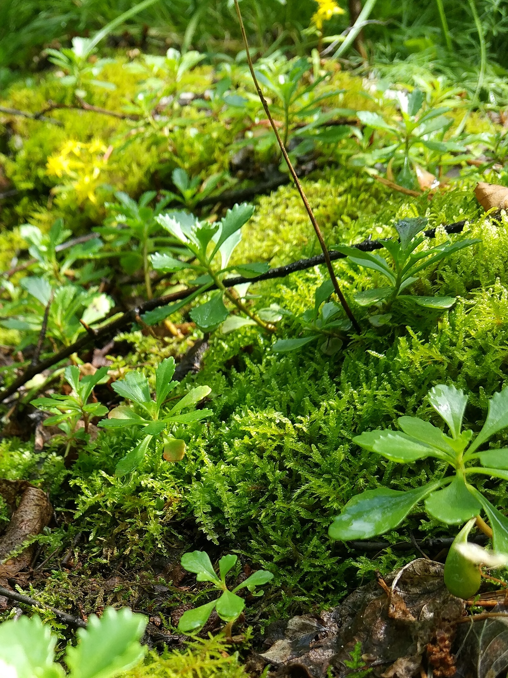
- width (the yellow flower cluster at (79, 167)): 40 mm.
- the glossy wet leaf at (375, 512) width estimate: 13 mm.
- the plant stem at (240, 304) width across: 3 mm.
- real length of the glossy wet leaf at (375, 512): 36 mm.
